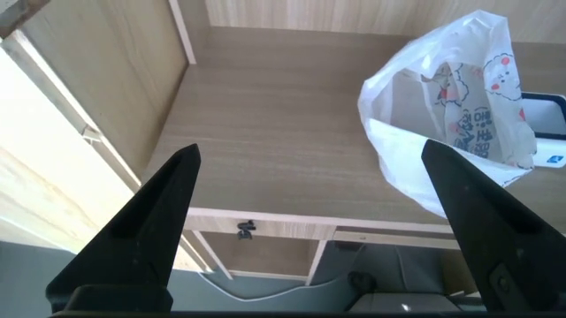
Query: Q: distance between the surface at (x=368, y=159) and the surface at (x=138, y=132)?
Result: ~0.391 m
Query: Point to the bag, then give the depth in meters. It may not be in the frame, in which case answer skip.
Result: (x=460, y=114), 0.532 m
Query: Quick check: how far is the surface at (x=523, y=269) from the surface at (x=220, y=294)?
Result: ~1.104 m
